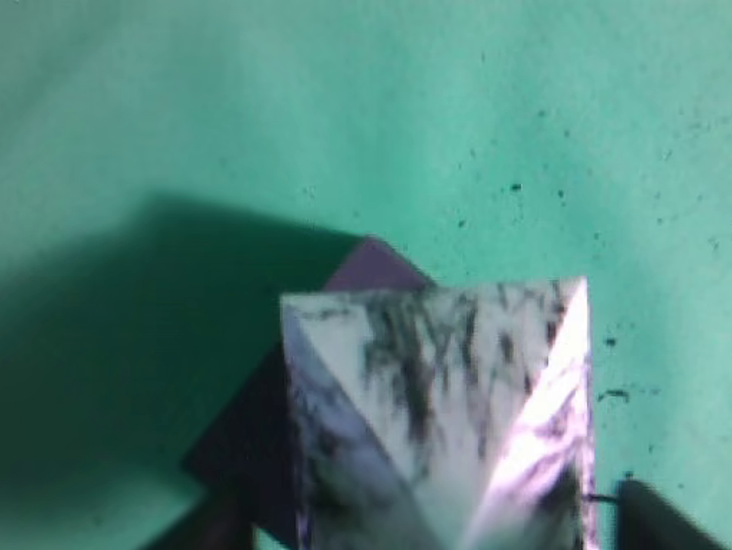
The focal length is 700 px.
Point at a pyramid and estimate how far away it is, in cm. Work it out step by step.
Position in the image: (441, 431)
Edge pixels: (297, 440), (592, 421)
Size in pixels = sqrt((592 - 297)**2 + (440 - 421)**2) = 296 px
Real size ~ 5.3 cm
Depth = focal length * real size / size in pixels = 700 * 5.3 / 296 = 12.5 cm
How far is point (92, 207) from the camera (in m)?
0.204
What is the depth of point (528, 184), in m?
0.206
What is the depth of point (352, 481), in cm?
12.3
